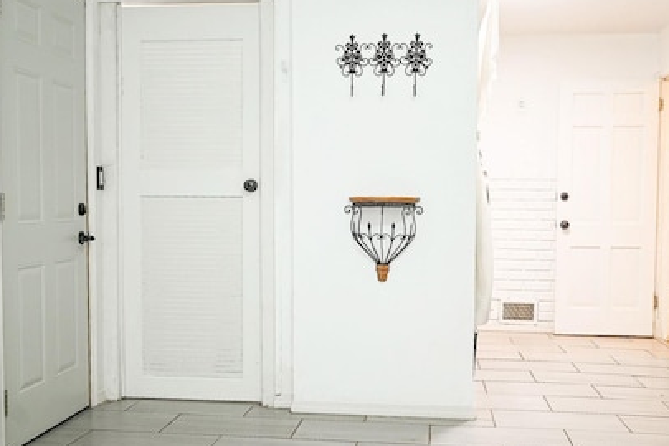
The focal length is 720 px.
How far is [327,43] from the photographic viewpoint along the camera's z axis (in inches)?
142

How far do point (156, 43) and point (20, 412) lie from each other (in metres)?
1.94

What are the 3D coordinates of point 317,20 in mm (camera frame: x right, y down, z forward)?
(-82, -1003, 3597)

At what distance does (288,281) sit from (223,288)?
13.8 inches

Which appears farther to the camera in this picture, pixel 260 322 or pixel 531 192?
pixel 531 192

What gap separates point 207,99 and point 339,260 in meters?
1.09

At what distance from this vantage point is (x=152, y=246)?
3837mm

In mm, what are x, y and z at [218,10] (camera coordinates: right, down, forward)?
(-600, -1100, 3764)

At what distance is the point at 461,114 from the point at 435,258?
715mm

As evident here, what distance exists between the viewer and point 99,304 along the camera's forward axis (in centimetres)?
379

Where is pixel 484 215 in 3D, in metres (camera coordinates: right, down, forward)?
(0.75, -0.04, 3.60)

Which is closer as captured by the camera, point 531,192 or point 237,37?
point 237,37

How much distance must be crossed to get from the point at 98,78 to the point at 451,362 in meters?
2.32

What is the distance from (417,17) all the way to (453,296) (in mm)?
1380

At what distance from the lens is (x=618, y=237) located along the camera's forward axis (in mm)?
5801

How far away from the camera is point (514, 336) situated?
5.82 meters

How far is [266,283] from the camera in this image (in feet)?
12.3

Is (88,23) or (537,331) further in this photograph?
(537,331)

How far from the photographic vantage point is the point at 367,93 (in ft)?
11.8

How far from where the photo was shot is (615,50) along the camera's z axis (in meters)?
5.80

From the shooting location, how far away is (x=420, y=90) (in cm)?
355
